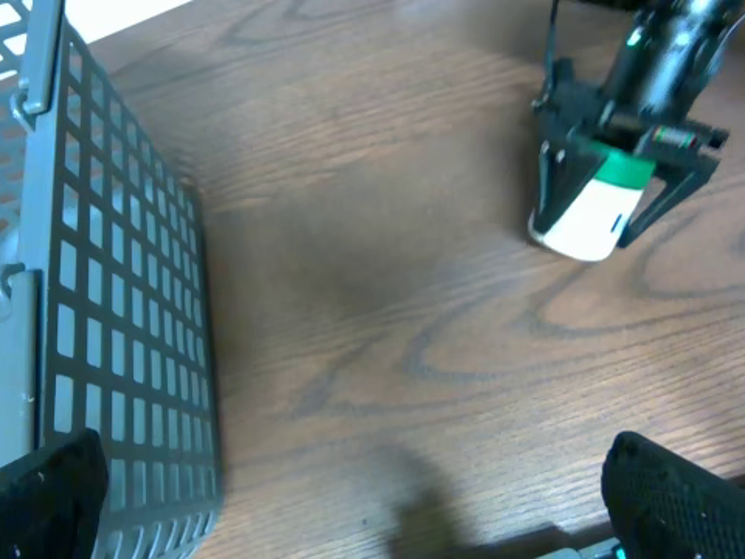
<question>How close are the fingertips to the grey basket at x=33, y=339, distance-wise? (Unit: cm)</question>
<answer>16.3 centimetres</answer>
